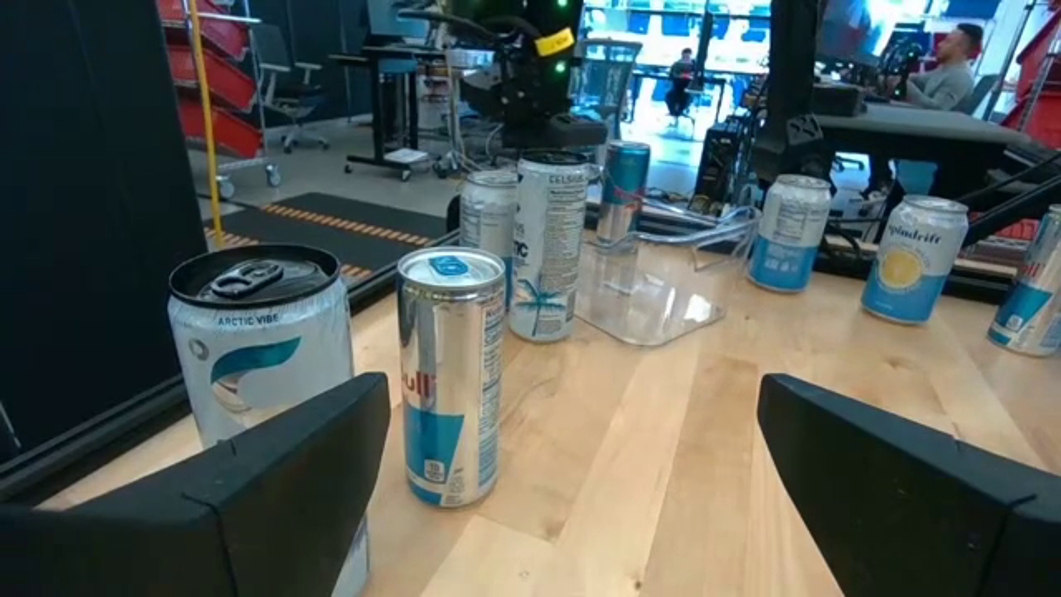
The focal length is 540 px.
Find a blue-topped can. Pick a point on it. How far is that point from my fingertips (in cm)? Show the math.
Where the fingertips would meet: pixel (584, 399), depth ≈ 11.0 cm
Blue-topped can: pixel (451, 373), depth ≈ 25.9 cm
Ahead = object depth - fingertip depth = 25.9 - 11.0 = 14.9 cm
Right of the fingertips ≈ -5.0 cm
Down from the fingertips ≈ 1.4 cm
Straight-line distance = √(ahead² + right² + down²) = √(14.9² + (-5.0)² + 1.4²) = 15.8 cm
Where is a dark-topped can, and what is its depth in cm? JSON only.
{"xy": [262, 339], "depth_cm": 17.1}
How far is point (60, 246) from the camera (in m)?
1.19
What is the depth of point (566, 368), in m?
0.44
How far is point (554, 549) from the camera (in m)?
0.28
